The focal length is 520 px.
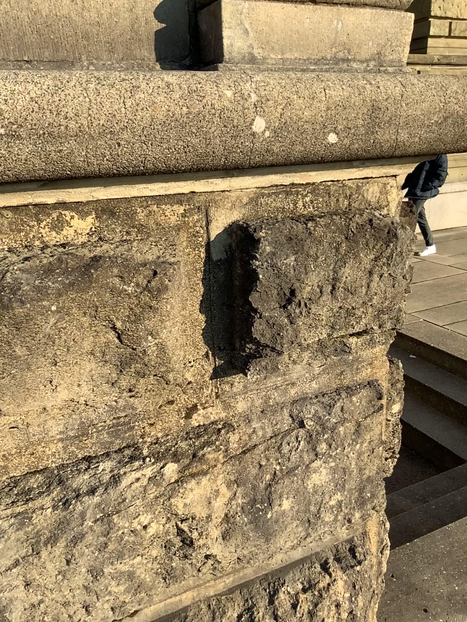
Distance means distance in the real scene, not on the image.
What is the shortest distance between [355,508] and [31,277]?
960 mm

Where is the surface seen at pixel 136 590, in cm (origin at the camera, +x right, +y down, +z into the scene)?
(-19, 58, 104)

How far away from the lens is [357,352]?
3.90ft

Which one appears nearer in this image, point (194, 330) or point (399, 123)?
point (399, 123)

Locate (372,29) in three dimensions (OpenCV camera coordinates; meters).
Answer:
(0.27, -0.53, 1.00)

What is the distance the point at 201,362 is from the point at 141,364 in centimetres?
17

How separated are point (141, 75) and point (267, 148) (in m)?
0.22

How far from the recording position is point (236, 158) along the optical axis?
2.73ft

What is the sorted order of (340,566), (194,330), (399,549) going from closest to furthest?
(194,330) < (340,566) < (399,549)

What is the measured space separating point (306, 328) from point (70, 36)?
26.8 inches

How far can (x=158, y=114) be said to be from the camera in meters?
0.74

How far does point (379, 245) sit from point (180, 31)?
1.85 feet

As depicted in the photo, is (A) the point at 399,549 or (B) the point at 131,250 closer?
(B) the point at 131,250

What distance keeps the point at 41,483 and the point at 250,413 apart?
438 mm

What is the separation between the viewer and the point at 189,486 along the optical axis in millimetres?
1020

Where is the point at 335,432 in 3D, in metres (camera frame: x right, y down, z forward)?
(0.24, 0.30, 1.20)

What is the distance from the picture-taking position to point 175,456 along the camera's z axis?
1023 millimetres

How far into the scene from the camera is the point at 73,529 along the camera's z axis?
91 centimetres

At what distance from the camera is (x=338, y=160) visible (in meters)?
0.98

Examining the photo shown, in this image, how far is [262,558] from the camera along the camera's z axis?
118 centimetres

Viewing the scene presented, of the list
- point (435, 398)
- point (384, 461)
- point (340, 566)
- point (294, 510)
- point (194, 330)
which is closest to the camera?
point (194, 330)

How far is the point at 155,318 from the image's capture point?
33.7 inches
